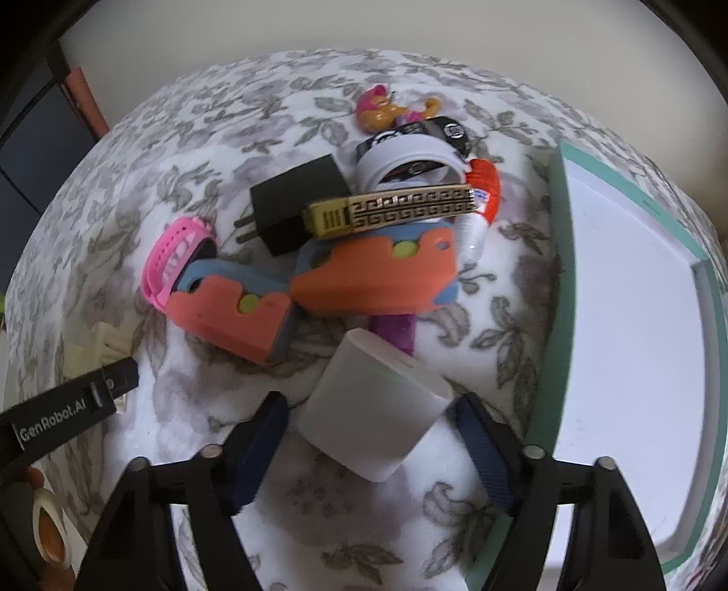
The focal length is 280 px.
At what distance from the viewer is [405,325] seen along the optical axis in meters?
0.12

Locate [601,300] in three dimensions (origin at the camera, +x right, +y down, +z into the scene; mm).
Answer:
(145, -12, 130)

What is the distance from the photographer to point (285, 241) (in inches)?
5.50

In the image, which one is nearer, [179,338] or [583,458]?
[583,458]

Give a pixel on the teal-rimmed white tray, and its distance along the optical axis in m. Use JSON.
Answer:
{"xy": [558, 273], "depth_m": 0.125}

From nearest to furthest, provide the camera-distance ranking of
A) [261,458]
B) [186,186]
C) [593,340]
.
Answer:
[261,458]
[593,340]
[186,186]

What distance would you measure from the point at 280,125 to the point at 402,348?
0.23 meters

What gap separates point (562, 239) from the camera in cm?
12.7

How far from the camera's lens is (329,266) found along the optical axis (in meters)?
0.12

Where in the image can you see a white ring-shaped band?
[410,157]

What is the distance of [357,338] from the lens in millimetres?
93

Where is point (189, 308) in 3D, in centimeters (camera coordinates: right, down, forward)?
(-8.8, -0.6, 11.7)

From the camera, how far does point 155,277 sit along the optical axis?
14.0 centimetres

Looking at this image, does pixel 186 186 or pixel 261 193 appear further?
pixel 186 186

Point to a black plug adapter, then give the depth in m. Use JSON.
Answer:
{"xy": [298, 202], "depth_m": 0.127}

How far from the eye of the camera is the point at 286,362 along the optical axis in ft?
0.42

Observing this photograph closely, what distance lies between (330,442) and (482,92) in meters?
0.36

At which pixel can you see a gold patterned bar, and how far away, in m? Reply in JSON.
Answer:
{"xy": [394, 214], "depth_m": 0.115}

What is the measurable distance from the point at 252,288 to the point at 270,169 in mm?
113

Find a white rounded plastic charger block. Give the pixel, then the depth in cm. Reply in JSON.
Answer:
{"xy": [380, 409], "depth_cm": 8.8}

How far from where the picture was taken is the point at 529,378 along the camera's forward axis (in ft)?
0.40

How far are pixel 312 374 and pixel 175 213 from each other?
0.17 m
